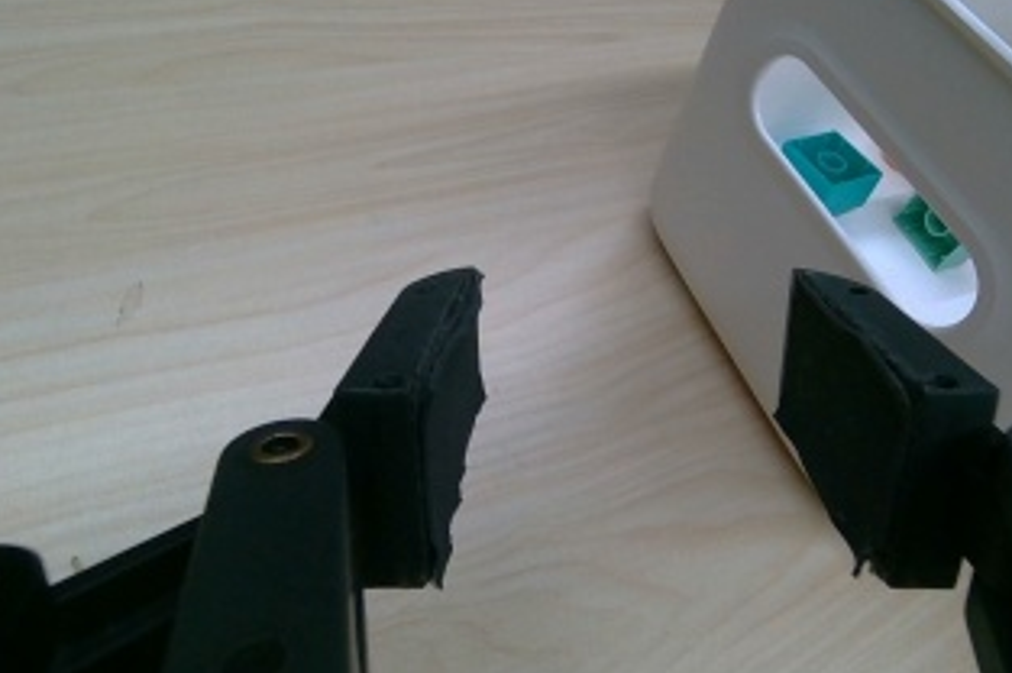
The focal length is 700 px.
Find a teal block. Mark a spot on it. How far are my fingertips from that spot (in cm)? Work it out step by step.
Where the fingertips would meet: pixel (635, 337), depth ≈ 11.4 cm
Teal block: pixel (835, 169), depth ≈ 30.1 cm
Forward = object depth − fingertip depth = 30.1 − 11.4 = 18.7 cm
Right of the fingertips ≈ 10.2 cm
Down from the fingertips ≈ -6.0 cm
Total distance = √(forward² + right² + down²) = √(18.7² + 10.2² + (-6.0)²) = 22.1 cm
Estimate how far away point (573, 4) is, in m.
0.367
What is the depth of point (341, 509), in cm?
6.2
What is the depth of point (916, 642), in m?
0.221
